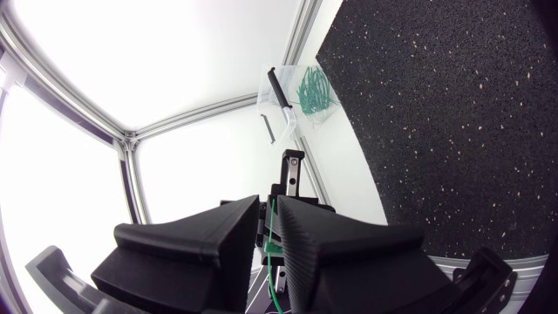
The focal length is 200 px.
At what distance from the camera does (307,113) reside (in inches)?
19.87

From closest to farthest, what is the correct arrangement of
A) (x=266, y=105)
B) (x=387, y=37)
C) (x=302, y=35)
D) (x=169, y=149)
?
(x=387, y=37) < (x=302, y=35) < (x=266, y=105) < (x=169, y=149)

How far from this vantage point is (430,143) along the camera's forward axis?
10.37 inches

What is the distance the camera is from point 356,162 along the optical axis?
531mm

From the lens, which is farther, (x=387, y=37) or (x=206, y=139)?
(x=206, y=139)

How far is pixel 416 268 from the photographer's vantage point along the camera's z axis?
0.031 meters

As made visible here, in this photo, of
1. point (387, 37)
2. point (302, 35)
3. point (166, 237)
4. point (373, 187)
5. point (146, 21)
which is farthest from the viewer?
point (302, 35)

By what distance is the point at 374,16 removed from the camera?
27.6cm

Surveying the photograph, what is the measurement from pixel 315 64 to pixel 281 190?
0.501 metres

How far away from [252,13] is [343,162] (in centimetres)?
52.3

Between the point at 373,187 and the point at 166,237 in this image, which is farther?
the point at 373,187

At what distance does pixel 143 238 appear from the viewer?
36 millimetres

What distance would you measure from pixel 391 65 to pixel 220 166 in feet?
2.305

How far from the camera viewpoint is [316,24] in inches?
18.91

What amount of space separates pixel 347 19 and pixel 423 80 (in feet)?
0.714

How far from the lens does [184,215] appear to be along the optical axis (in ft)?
2.382

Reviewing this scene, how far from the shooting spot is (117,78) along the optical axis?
0.436 meters

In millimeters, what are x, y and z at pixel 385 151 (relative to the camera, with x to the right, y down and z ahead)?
(254, 9, 386)

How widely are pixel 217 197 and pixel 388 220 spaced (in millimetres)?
622

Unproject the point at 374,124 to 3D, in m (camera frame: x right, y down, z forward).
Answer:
(0.231, -0.051, 0.398)

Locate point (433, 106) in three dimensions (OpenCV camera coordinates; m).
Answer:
(0.264, -0.065, 0.237)

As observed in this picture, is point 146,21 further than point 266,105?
No

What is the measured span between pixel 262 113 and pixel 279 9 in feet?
1.268
